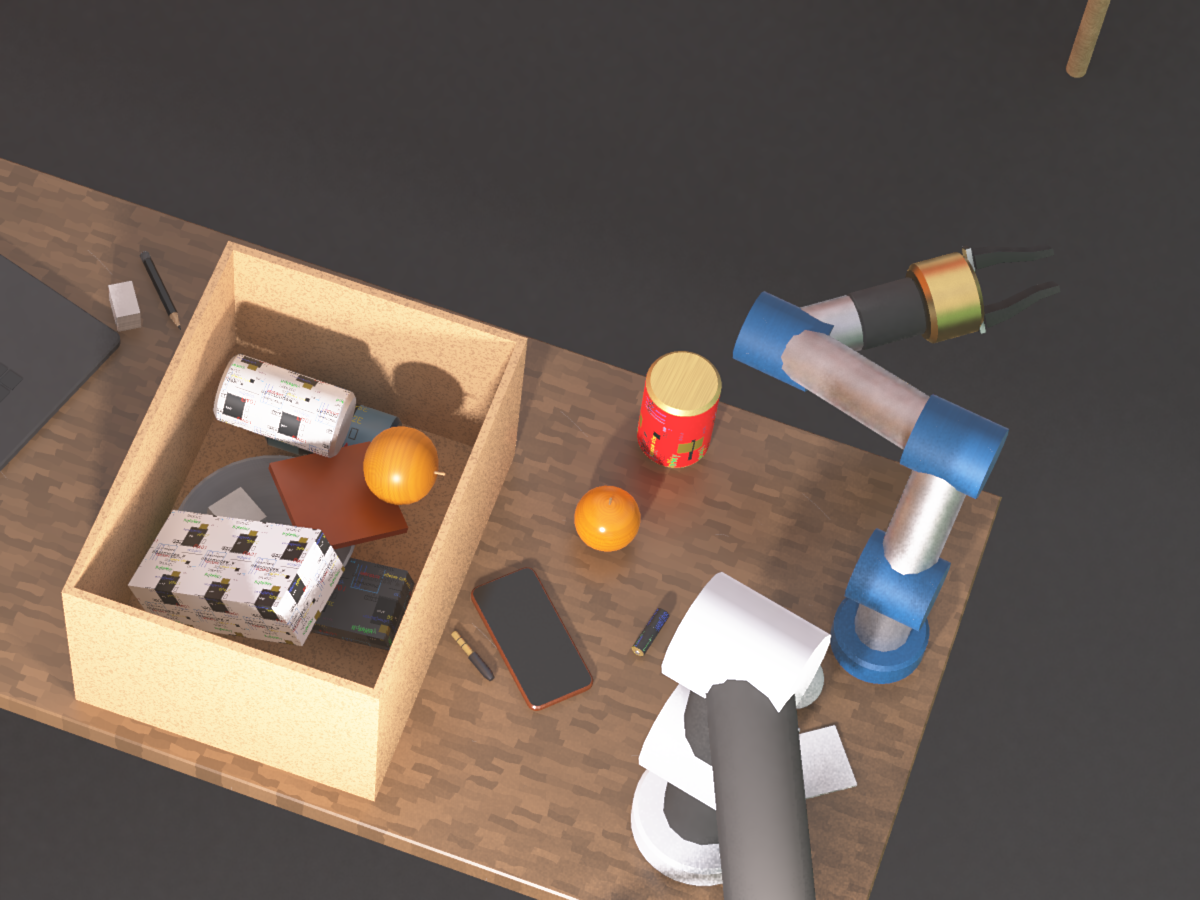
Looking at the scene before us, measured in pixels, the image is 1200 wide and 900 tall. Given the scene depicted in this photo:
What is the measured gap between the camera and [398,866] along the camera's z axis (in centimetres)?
397.3

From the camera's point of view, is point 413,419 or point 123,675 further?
point 413,419

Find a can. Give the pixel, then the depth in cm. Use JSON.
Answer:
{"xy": [678, 409], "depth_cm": 326.3}

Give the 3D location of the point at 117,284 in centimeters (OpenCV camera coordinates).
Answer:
(-48.4, -16.6, 338.2)

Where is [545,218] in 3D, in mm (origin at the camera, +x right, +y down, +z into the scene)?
(-72, -305, 4446)

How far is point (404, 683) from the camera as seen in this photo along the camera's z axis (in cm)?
309.3

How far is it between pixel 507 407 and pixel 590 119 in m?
1.41

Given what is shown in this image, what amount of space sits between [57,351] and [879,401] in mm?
835

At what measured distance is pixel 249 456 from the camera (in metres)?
3.32

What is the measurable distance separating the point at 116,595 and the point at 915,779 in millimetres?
1264

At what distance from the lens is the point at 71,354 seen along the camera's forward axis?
3.35 meters

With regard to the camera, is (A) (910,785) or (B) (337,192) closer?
(A) (910,785)

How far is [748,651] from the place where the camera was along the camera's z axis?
2.83 m

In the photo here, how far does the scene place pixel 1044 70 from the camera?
182.34 inches

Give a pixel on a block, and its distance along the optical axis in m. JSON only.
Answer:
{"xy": [124, 306], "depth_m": 3.370}

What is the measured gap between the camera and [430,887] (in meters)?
3.96

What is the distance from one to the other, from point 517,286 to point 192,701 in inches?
54.81

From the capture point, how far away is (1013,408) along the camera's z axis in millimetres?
4355

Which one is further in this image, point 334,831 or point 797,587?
point 334,831
